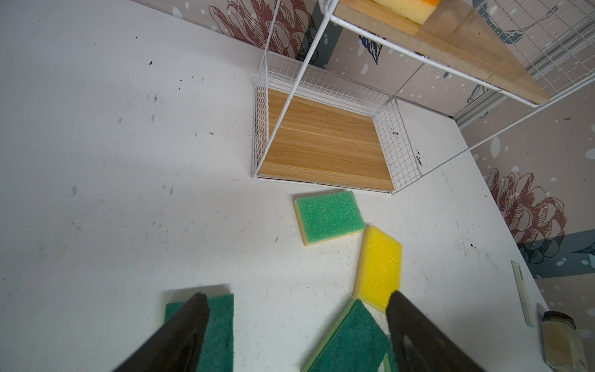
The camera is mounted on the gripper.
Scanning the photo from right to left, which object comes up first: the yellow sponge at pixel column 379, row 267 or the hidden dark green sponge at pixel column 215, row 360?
the yellow sponge
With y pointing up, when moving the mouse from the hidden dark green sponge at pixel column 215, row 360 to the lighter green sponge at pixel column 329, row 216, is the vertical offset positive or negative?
positive
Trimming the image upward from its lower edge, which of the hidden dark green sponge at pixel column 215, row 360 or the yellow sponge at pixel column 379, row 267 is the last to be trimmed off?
the yellow sponge
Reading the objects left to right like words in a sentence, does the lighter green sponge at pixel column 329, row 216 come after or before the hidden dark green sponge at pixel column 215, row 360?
after
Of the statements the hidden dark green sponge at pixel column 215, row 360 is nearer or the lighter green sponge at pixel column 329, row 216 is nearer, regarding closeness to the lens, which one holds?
the hidden dark green sponge is nearer
